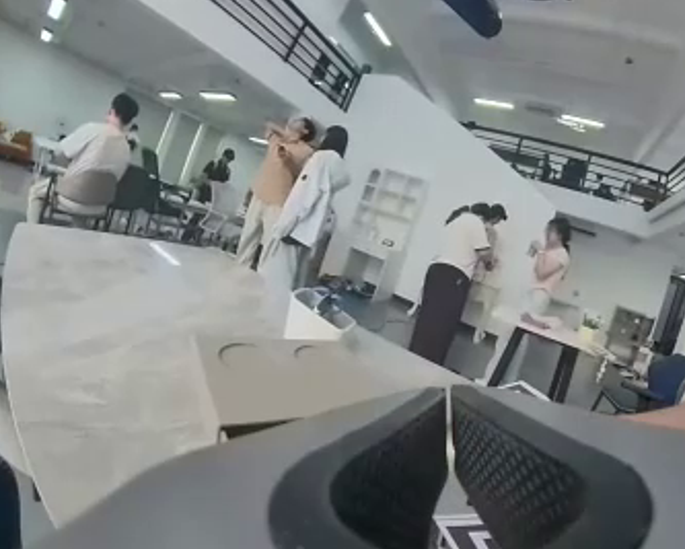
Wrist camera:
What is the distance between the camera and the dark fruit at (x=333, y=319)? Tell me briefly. This photo doesn't show any dark fruit.
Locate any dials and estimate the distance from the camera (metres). I can't see the dials here.
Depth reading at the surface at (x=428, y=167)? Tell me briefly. The surface at (x=428, y=167) has a depth from the camera of 4.46 m.
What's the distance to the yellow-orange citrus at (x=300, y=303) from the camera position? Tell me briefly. The camera can't see the yellow-orange citrus from here.
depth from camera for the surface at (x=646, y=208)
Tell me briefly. From the viewpoint of this photo, the surface at (x=646, y=208) is 3.97 m away.
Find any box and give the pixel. (x=293, y=371)
